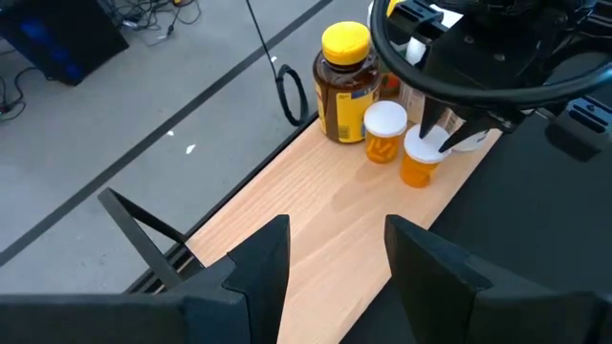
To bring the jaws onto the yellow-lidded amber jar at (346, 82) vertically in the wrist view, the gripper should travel 4 cm up.
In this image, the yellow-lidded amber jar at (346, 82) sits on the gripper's right.
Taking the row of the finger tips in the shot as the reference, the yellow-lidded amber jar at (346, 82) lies above it.
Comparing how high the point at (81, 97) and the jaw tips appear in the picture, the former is higher.
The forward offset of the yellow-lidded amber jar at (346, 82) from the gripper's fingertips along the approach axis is 23 cm.
